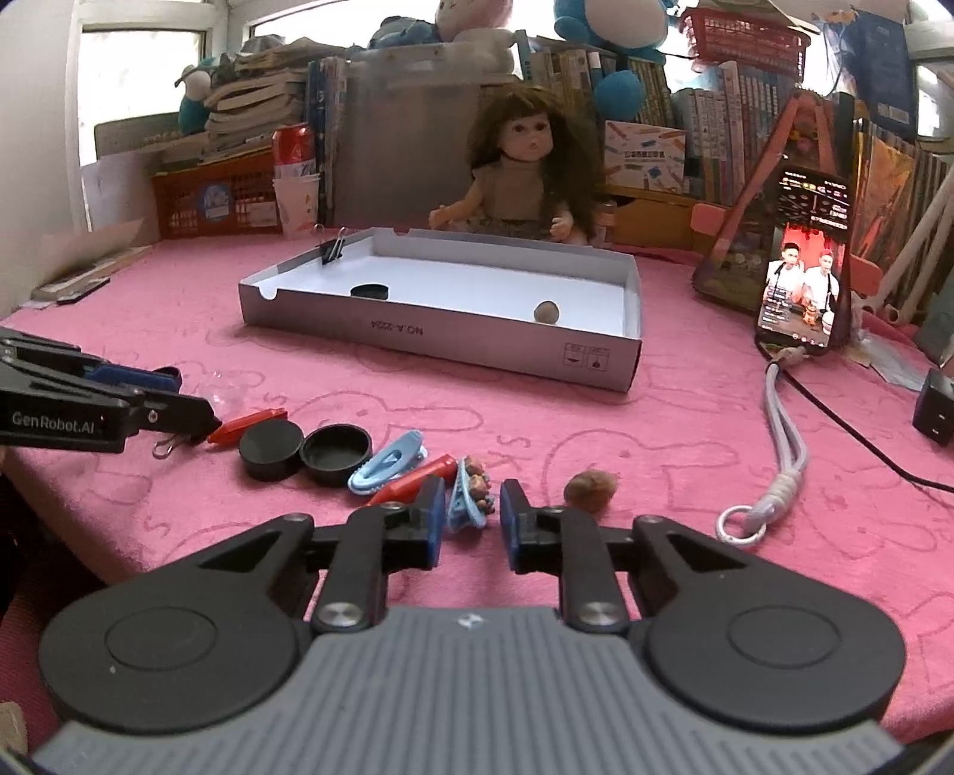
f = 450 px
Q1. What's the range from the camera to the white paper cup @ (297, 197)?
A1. approx. 60.5 cm

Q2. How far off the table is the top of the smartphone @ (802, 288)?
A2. approx. 15.5 cm

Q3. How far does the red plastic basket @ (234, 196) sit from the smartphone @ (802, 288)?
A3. approx. 86.0 cm

